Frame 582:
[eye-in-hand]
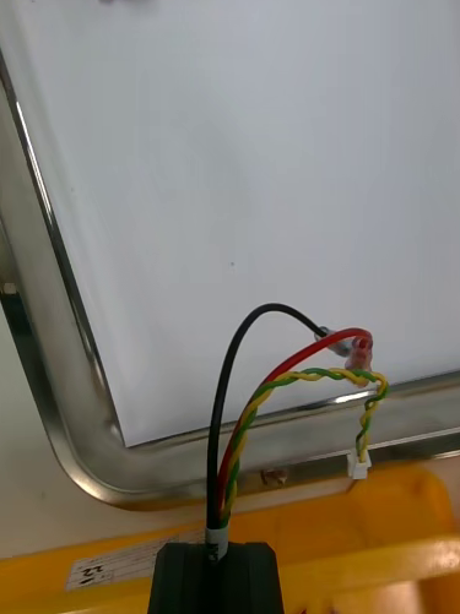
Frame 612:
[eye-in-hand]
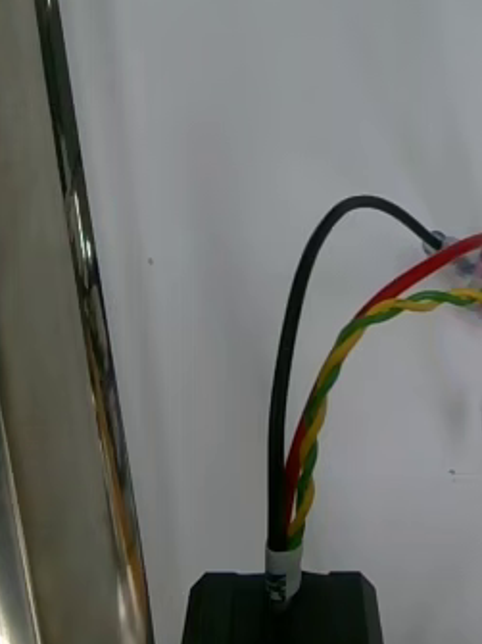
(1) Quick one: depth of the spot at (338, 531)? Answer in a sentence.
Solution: The spot at (338, 531) has a depth from the camera of 181 millimeters.
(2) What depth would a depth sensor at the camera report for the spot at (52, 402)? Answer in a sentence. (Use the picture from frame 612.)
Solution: The distance from the camera to the spot at (52, 402) is 163 millimeters.
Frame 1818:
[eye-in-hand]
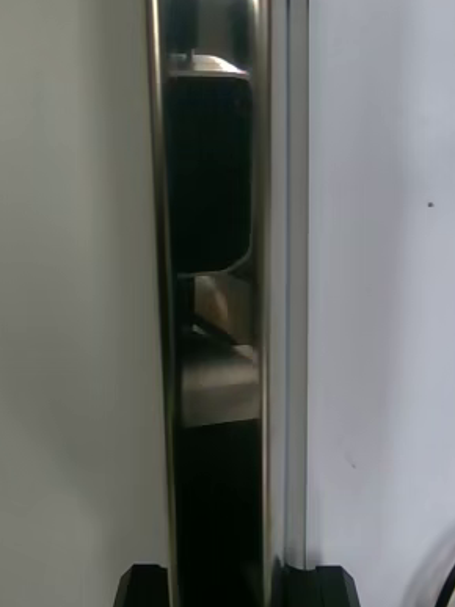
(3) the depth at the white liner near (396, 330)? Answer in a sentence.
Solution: The white liner near (396, 330) appears at a camera distance of 106 millimeters.
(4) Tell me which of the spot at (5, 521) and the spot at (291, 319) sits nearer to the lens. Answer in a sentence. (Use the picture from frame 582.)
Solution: Looking at the spot at (5, 521) and the spot at (291, 319), what sits nearer the lens is the spot at (291, 319).
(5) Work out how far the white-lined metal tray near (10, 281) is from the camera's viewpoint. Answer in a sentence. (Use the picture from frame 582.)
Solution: Along the camera's viewing axis, the white-lined metal tray near (10, 281) is 200 millimeters out.
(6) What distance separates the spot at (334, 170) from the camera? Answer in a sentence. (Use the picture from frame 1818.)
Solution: From where the picture was taken, the spot at (334, 170) is about 98 millimeters away.
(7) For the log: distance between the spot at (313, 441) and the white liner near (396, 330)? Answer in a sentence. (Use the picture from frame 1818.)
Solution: The spot at (313, 441) and the white liner near (396, 330) sit about 25 millimeters from each other.
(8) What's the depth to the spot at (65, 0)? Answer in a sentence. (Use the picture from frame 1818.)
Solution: The image puts the spot at (65, 0) at a depth of 89 millimeters.
